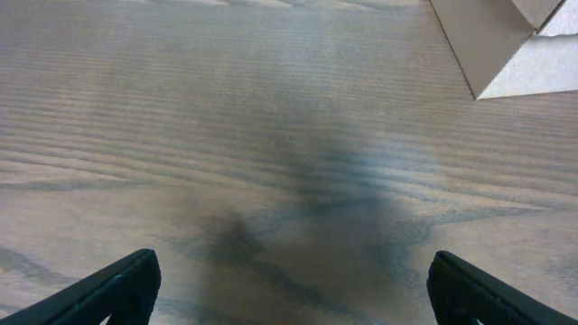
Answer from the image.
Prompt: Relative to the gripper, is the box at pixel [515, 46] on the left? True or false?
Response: False.

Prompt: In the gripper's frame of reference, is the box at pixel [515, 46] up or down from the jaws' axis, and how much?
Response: 0.058 meters up.

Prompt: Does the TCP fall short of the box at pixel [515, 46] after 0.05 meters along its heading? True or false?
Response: True.

